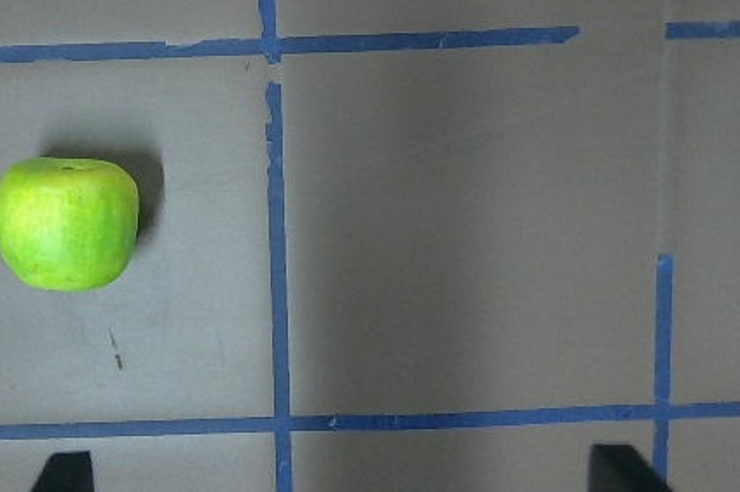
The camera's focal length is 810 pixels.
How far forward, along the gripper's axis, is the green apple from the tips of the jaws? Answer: About 263 mm.
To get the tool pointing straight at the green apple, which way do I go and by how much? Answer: Left 123 mm; up 7 mm.
